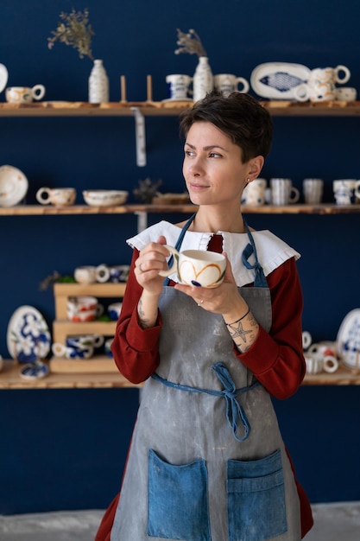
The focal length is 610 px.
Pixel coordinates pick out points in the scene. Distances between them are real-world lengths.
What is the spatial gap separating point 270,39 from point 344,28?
288 millimetres

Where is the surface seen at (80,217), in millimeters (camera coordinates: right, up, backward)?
(-392, 210, -2393)

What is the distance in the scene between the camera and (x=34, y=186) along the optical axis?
236cm

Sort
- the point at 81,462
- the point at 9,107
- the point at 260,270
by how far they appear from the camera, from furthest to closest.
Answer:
the point at 81,462 > the point at 9,107 > the point at 260,270

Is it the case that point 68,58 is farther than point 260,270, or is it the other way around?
point 68,58

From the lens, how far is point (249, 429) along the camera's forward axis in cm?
130

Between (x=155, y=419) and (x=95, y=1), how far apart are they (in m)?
1.63

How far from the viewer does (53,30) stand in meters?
2.26

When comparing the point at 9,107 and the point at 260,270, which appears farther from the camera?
the point at 9,107

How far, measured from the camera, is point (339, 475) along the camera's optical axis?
2.61 meters

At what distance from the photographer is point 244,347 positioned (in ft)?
4.08

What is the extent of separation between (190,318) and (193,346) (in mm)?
61

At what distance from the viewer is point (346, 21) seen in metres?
2.30

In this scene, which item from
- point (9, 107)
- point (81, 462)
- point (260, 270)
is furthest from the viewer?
point (81, 462)

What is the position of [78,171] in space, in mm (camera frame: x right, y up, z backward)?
(-397, 385, -2357)

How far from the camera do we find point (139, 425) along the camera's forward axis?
1.40 m

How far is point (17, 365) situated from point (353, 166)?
1542 mm

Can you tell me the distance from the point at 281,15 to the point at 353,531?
207 centimetres

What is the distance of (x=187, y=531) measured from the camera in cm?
128

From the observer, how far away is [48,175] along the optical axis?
2355 mm

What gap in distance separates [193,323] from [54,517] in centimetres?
162

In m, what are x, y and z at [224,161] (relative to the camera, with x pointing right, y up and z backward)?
(0.09, 0.22, -1.24)

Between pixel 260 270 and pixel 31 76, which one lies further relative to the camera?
pixel 31 76
